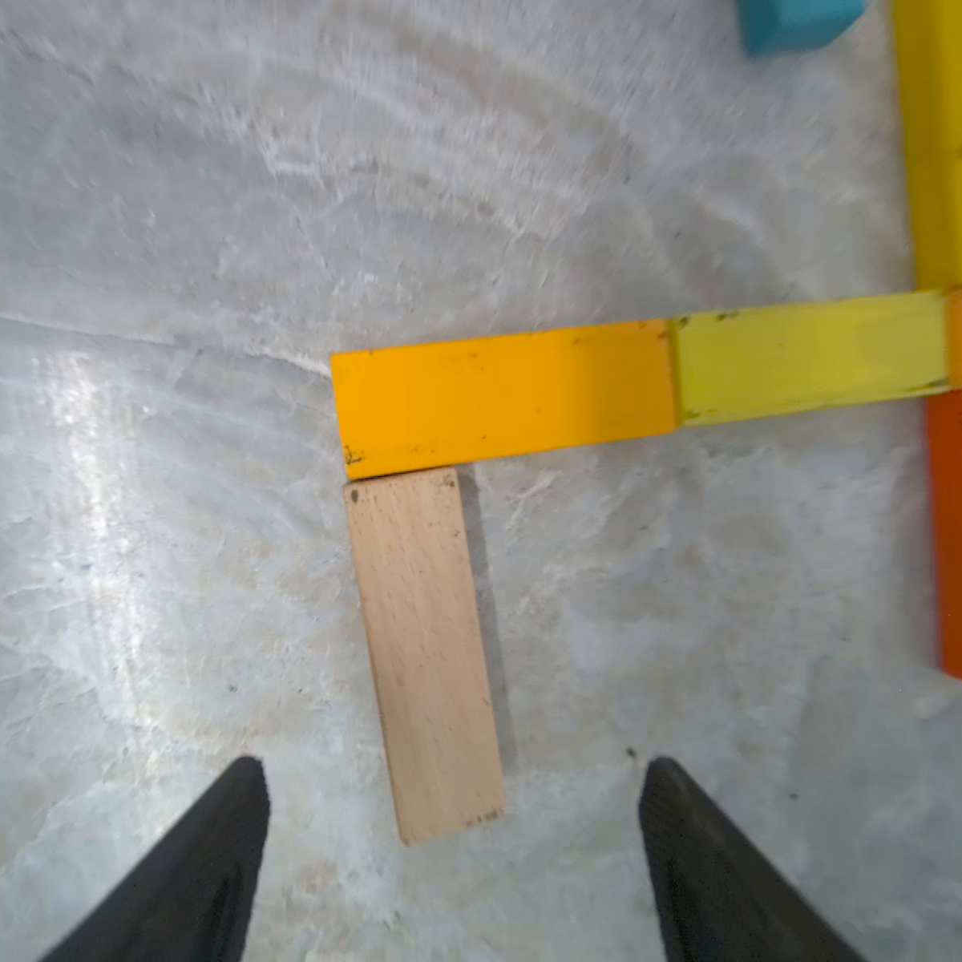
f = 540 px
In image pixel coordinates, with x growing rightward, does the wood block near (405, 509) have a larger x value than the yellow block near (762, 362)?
no
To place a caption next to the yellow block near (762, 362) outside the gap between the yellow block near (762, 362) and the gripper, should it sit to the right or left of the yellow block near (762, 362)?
right
